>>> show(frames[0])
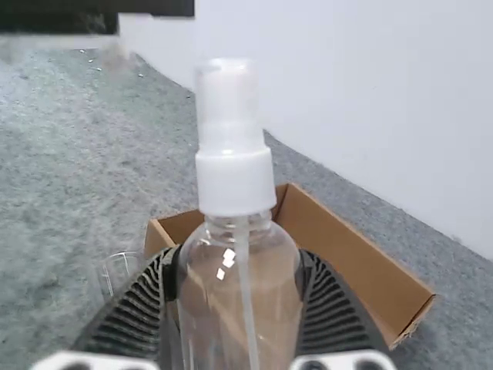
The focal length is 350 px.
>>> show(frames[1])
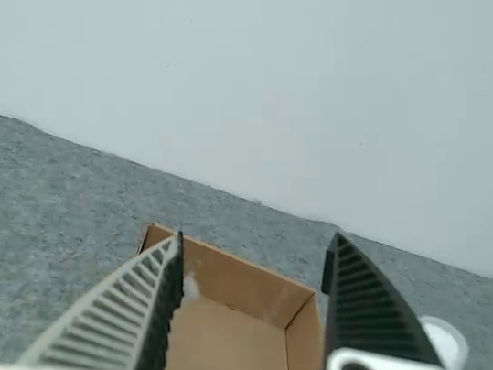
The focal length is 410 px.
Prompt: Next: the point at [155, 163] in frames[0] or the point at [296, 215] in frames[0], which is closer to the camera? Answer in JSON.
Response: {"value": "point at [296, 215] in frames[0]"}

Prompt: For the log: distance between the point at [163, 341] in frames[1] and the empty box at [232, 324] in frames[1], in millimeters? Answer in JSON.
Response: {"value_mm": 307}

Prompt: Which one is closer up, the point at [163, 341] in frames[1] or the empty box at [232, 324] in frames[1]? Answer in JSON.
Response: {"value": "point at [163, 341] in frames[1]"}

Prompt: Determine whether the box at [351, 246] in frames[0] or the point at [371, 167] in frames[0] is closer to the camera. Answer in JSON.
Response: {"value": "box at [351, 246] in frames[0]"}

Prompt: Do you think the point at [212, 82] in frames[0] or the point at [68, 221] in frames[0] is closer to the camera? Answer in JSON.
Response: {"value": "point at [212, 82] in frames[0]"}

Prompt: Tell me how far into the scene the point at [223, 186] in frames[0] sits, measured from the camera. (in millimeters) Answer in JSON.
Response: {"value_mm": 98}

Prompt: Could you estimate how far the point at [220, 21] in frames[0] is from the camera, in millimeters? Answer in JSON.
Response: {"value_mm": 557}

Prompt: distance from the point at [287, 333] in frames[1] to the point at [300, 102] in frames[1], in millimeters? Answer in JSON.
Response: {"value_mm": 302}

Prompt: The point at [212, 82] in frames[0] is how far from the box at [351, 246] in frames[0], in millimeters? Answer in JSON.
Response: {"value_mm": 267}

